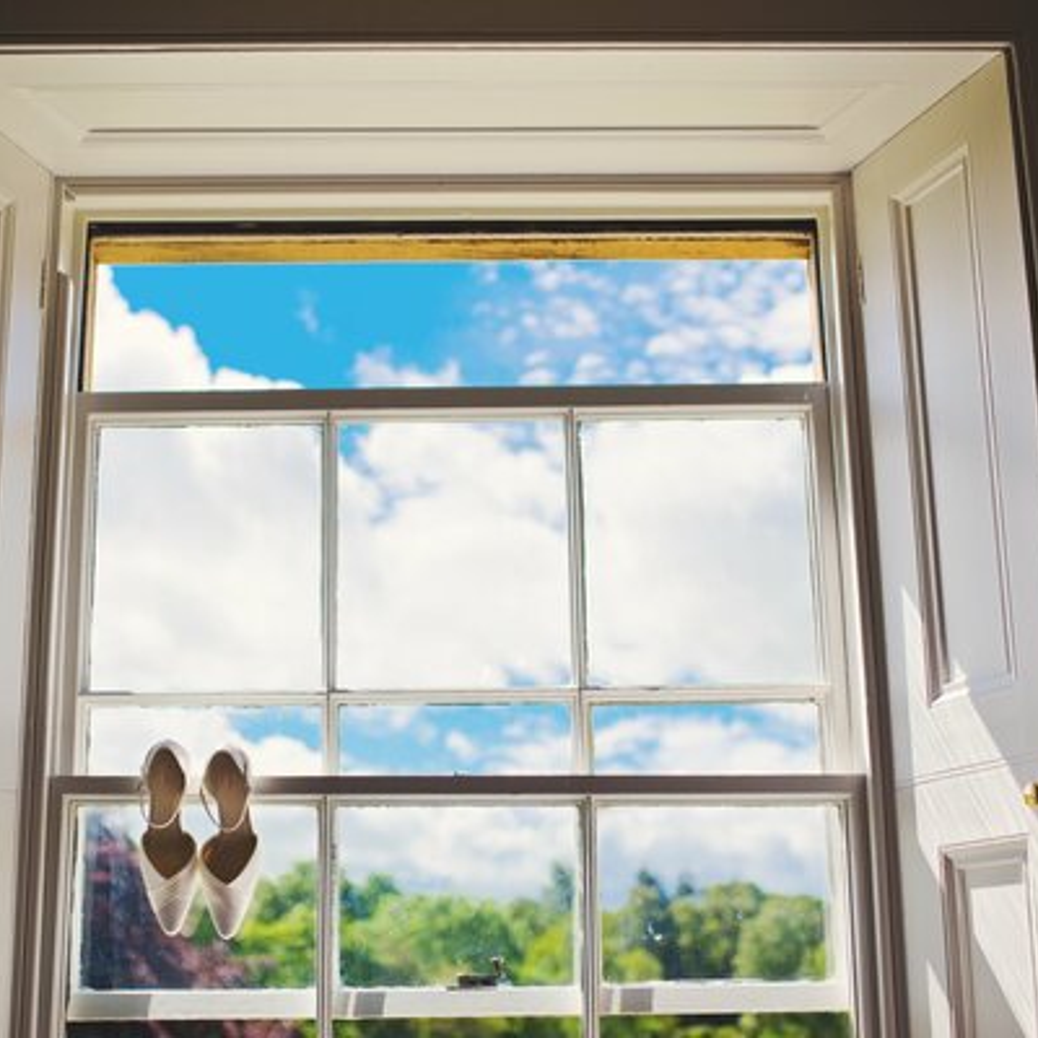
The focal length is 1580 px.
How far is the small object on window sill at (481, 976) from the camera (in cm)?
304.3
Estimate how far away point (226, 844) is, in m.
3.027
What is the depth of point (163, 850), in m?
3.023
